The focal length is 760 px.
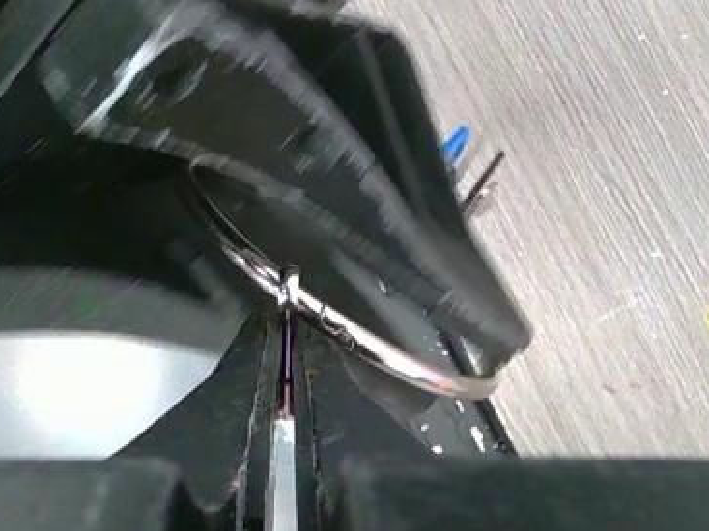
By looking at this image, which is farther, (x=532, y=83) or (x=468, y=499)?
(x=532, y=83)

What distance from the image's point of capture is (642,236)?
1.515 ft

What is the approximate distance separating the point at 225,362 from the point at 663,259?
40.3 centimetres

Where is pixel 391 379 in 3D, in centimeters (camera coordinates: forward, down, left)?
(17.1, 2.5, -0.8)

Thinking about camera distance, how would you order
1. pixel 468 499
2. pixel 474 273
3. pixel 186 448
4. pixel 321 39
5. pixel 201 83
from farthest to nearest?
pixel 474 273, pixel 321 39, pixel 201 83, pixel 186 448, pixel 468 499

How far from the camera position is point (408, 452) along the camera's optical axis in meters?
0.08

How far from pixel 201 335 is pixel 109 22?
2.99 inches

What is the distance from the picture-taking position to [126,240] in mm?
141

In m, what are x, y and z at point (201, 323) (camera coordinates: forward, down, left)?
(0.152, 0.012, 0.031)

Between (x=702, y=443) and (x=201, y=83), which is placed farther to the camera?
(x=702, y=443)

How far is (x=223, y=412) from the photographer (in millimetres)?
94

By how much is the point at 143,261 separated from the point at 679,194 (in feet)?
1.28

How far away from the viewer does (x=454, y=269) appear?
161 millimetres

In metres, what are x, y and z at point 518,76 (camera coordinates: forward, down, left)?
(0.460, -0.114, -0.098)

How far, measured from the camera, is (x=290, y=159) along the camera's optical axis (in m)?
0.12

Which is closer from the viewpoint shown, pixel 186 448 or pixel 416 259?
pixel 186 448

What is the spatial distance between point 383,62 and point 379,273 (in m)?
0.05

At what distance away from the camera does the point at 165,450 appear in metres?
0.08

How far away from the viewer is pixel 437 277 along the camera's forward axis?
0.15 meters

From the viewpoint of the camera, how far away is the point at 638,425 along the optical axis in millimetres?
482

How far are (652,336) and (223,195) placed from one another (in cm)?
37.3

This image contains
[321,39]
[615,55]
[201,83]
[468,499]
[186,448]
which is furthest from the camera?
[615,55]

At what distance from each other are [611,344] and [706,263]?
7.2 centimetres
